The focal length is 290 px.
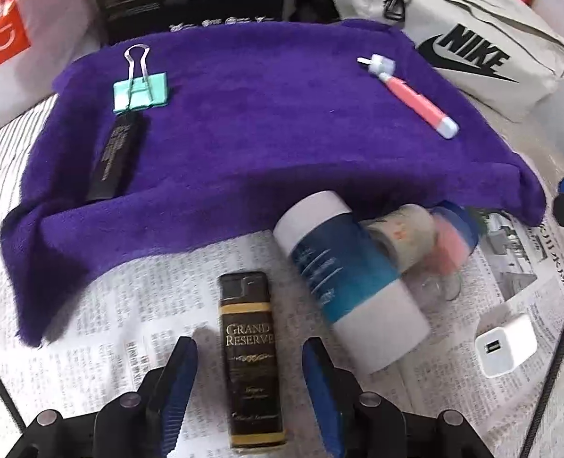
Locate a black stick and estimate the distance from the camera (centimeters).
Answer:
[115, 156], 15.1 centimeters

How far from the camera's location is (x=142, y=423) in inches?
2.32

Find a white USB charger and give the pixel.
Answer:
(504, 345)

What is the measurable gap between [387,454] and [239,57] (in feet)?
0.966

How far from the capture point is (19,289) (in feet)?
0.268

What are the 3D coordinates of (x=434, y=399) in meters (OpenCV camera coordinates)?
(0.080, 0.081, 0.112)

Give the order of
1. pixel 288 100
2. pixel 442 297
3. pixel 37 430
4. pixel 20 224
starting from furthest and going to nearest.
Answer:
pixel 288 100 > pixel 442 297 > pixel 20 224 > pixel 37 430

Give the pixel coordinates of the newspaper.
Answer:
(141, 335)

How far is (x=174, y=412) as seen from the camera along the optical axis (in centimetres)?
7.2

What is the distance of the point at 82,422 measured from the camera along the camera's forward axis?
0.179ft

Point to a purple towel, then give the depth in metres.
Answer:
[254,132], 0.184 metres

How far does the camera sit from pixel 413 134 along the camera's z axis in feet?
0.687

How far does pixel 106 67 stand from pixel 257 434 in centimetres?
29.5

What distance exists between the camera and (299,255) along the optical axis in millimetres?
115

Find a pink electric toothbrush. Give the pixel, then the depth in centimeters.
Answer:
(415, 97), 22.0 centimeters

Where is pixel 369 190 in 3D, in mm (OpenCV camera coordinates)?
(43, -20, 138)

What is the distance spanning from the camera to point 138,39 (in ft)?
0.669

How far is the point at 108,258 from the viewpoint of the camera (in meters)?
0.123

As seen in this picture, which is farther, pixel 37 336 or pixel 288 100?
pixel 288 100

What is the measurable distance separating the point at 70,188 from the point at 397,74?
0.310 m

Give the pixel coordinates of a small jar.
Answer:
(401, 231)

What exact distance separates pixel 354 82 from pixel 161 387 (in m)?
0.270

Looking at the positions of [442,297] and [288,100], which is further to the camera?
[288,100]
